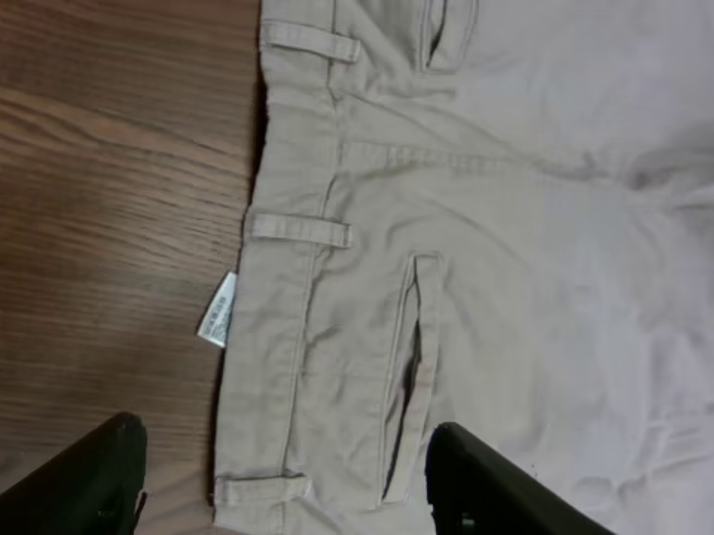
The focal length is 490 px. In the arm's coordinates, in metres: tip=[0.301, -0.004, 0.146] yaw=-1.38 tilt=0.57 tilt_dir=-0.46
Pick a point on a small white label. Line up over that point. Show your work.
Small white label: pixel (217, 306)
Going straight down, the gripper lands at: (175, 331)
Offset right in the image ≈ 0.022 m
Offset up in the image ≈ 0.012 m
Image right, in the arm's axes = (cos(yaw), sin(yaw)) = (cos(-1.38), sin(-1.38)) = (0.190, -0.982)
Image up, in the arm's axes = (-sin(yaw), cos(yaw)) = (0.982, 0.190)
Move = offset right × image right + offset up × image up = 0.022 × (0.190, -0.982) + 0.012 × (0.982, 0.190) = (0.016, -0.019) m
Target = tip + move = (0.301, -0.004) + (0.016, -0.019) = (0.317, -0.023) m
Length of the move = √(0.016² + (-0.019)²) = 0.025 m
Lined up to begin with (within 0.02 m)? 0.025 ≥ 0.02, so no
